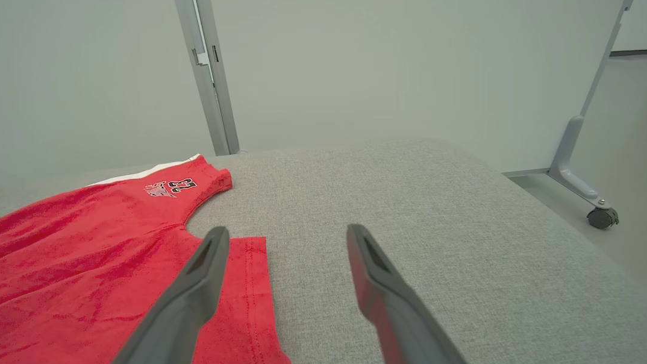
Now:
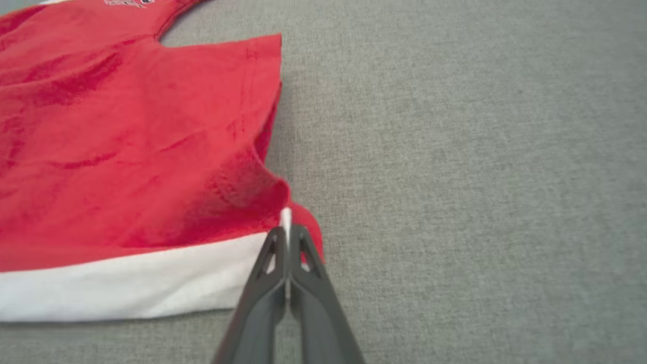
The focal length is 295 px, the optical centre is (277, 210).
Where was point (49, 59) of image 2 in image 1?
[114, 238]
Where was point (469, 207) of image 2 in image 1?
[369, 343]
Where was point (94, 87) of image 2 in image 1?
[143, 259]
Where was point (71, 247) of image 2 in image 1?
out of view
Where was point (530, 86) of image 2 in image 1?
[408, 264]
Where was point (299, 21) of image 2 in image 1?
[275, 216]
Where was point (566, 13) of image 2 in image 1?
[436, 211]
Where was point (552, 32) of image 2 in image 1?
[425, 226]
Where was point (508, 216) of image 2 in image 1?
hidden
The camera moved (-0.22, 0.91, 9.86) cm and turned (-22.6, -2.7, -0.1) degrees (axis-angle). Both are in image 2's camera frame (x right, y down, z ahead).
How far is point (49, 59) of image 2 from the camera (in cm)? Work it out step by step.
Match in image 1: (114, 238)
Lens distortion: too large to triangulate
Depth ~ 17.2 cm
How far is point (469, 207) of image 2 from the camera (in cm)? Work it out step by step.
Match in image 1: (369, 343)
Lens distortion: small
Without the rotation = (369, 343) rotated by (22.6, 2.7, 0.1) degrees = (376, 220)
Parallax in x = 376 - 469 = -93 px
Pixels from centre = 376 - 277 = 99 px
Depth = (focal length * move right - pixels from centre * move ahead) / parallax = (295 * (-0.22) - 99 * 9.86) / (-93) = (-64.9 - 976.14) / (-93) = -1041.04 / (-93) = 11.2 cm
